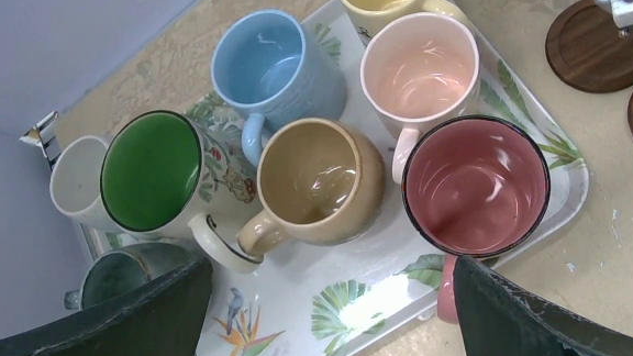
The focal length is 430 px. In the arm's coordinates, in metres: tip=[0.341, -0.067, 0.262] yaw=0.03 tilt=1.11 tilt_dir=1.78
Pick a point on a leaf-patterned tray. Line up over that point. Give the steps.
Leaf-patterned tray: pixel (281, 323)
Where the gripper would land: (432, 288)
Gap right in the image ≈ -0.142 m
Gap up in the image ≈ -0.031 m
Image right, in the arm's axes = (cos(yaw), sin(yaw)) = (cos(0.03), sin(0.03)) = (1.000, 0.030)
Image up, in the arm's axes = (-sin(yaw), cos(yaw)) = (-0.030, 1.000)
Move = gap right · image right + gap up · image up = -0.142 · (1.000, 0.030) + (-0.031) · (-0.030, 1.000) = (-0.141, -0.035) m
Target = tip + move = (0.341, -0.067) + (-0.141, -0.035) = (0.200, -0.102) m
Length of the move = √((-0.141)² + (-0.035)²) = 0.145 m
Lined up to begin with (within 0.02 m)? 0.145 ≥ 0.02, so no
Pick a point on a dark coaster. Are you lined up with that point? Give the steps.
Dark coaster: pixel (595, 59)
Where the gripper would land: (432, 288)
Gap right in the image ≈ 0.148 m
Gap up in the image ≈ 0.189 m
Image right, in the arm's axes = (cos(yaw), sin(yaw)) = (cos(0.03), sin(0.03)) = (1.000, 0.030)
Image up, in the arm's axes = (-sin(yaw), cos(yaw)) = (-0.030, 1.000)
Move = gap right · image right + gap up · image up = 0.148 · (1.000, 0.030) + 0.189 · (-0.030, 1.000) = (0.142, 0.193) m
Target = tip + move = (0.341, -0.067) + (0.142, 0.193) = (0.483, 0.126) m
Length of the move = √(0.142² + 0.193²) = 0.240 m
Lined up (within 0.02 m)? 0.240 ≥ 0.02, so no
